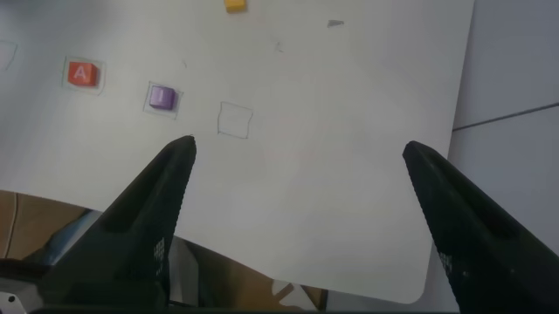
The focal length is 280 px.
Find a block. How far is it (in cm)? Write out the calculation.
Location: (82, 70)
Endpoints: (82, 63), (82, 85)
Size in pixels = 85 - 63 = 22 px
Physical size ≈ 3.2 cm
Depth = focal length × physical size / size in pixels = 280 × 3.2 / 22 = 40.7 cm
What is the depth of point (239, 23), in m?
0.45
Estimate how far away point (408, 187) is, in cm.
46.8
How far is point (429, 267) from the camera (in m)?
0.48
